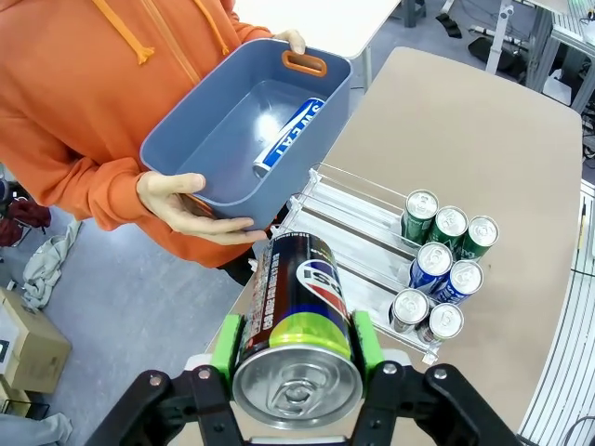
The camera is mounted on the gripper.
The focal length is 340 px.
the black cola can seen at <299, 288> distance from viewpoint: 13.5 cm
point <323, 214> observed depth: 67.1 cm
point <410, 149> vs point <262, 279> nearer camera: point <262, 279>
